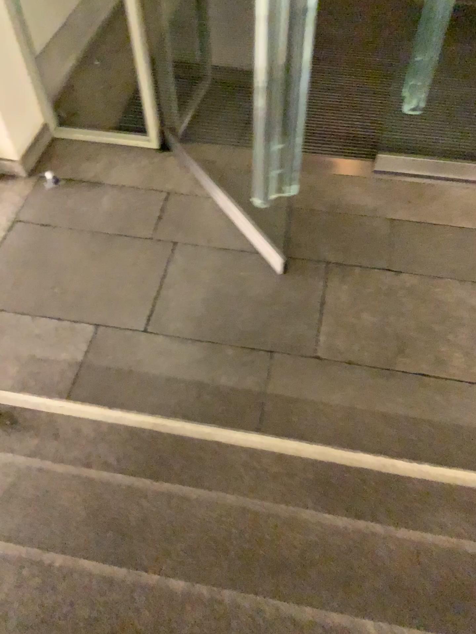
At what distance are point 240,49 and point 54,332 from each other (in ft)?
7.16

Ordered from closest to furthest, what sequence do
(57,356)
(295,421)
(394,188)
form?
1. (295,421)
2. (57,356)
3. (394,188)

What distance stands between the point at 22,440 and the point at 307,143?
89.3 inches

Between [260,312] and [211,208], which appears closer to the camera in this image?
[260,312]

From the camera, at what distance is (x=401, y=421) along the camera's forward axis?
2.10 meters

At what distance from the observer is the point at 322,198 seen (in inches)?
113

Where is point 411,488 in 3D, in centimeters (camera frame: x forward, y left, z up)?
(181, -60, -61)

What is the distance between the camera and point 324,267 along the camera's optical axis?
259 centimetres

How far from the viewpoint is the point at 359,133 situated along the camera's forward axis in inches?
127

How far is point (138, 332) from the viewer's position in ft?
7.80

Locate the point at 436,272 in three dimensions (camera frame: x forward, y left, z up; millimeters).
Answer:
(2562, -964, 184)

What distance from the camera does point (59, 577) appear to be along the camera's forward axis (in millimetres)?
1349

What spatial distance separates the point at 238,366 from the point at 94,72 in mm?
2567

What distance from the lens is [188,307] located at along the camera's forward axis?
8.05 feet

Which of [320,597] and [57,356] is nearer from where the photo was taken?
[320,597]

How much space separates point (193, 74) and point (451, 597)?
3.31 metres

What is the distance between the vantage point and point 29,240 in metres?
2.72

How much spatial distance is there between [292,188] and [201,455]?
136 centimetres

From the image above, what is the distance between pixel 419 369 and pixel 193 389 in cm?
95

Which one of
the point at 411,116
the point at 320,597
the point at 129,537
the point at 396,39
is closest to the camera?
the point at 320,597

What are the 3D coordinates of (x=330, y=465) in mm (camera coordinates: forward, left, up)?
(1852, -324, -543)

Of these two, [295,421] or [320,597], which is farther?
[295,421]

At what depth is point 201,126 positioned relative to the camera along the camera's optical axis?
3.28 metres
